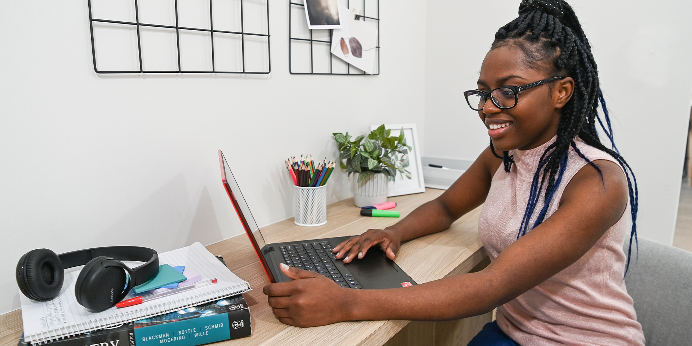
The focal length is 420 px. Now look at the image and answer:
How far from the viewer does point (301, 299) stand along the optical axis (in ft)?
2.16

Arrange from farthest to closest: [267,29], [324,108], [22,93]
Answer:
[324,108], [267,29], [22,93]

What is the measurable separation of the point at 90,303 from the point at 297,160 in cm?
71

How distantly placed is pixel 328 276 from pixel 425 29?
1.26m

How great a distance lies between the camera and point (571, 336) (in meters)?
0.85

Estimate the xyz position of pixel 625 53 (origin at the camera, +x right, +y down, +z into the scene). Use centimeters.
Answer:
(88, -38, 133)

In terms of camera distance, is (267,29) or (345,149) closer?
(267,29)

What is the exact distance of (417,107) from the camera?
1720 mm

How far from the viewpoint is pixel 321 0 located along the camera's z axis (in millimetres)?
1232

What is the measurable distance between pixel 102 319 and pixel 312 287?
302 mm

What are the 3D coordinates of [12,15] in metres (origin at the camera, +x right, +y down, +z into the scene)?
(-0.56, -0.26, 0.71)

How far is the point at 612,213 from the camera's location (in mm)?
745

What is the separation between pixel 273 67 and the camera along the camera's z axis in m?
1.13

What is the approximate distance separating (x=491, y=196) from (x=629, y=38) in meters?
0.78

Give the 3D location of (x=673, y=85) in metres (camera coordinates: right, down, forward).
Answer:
(0.99, -0.26, 1.27)

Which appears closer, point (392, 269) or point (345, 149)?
point (392, 269)

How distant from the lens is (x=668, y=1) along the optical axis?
1.25 m

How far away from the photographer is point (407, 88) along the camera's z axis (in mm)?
1647

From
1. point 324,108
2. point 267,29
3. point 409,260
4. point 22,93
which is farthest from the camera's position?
point 324,108

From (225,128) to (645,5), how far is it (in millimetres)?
1298

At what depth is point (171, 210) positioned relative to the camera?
3.16ft

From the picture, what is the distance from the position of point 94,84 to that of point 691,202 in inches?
156

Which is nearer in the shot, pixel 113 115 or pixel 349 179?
pixel 113 115
